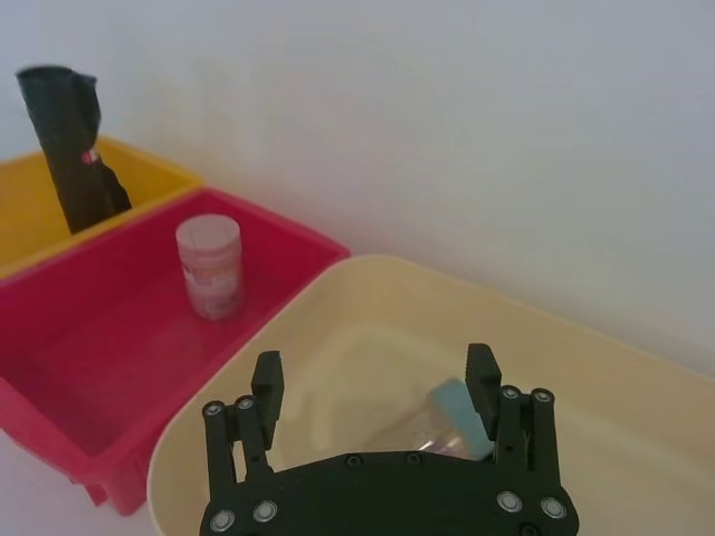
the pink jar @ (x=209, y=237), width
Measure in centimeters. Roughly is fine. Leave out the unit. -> 4
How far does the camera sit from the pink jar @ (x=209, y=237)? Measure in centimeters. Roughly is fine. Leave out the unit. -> 34
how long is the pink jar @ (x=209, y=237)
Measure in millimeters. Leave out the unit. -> 88
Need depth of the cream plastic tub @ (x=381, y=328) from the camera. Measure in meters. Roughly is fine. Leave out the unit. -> 0.38
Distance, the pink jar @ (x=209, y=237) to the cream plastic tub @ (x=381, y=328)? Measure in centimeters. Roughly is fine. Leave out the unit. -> 16
